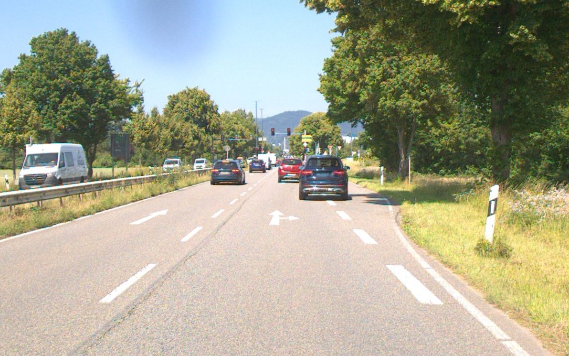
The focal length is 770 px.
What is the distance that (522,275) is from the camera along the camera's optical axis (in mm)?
9909

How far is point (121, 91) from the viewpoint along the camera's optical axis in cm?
7515

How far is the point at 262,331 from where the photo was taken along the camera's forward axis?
6.97 meters

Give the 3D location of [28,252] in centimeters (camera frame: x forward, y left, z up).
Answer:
(1306, 427, -118)

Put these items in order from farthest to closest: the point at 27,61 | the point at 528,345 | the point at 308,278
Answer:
the point at 27,61 > the point at 308,278 > the point at 528,345

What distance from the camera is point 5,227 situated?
1543 centimetres

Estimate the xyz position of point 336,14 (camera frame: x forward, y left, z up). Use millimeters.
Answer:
(26922, -1840, 5475)

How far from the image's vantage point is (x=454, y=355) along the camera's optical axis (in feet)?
20.2

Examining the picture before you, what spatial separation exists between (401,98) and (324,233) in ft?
85.0

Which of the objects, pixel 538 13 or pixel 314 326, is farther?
pixel 538 13

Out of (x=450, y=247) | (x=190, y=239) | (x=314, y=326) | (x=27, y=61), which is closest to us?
(x=314, y=326)

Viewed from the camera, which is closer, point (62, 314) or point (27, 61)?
point (62, 314)

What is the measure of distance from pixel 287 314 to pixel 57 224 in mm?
11983

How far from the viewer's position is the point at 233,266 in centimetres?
1110

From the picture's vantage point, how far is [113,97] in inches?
2841

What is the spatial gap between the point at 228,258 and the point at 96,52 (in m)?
65.0

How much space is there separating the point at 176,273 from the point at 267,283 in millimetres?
1647

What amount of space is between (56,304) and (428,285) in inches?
172

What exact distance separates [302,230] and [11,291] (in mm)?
8543

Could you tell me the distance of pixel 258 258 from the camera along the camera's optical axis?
39.6ft

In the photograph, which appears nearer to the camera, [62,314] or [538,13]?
[62,314]

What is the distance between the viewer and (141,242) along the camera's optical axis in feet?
47.4

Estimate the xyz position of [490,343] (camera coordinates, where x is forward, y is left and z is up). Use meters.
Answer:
(6.52, -1.75, -1.33)
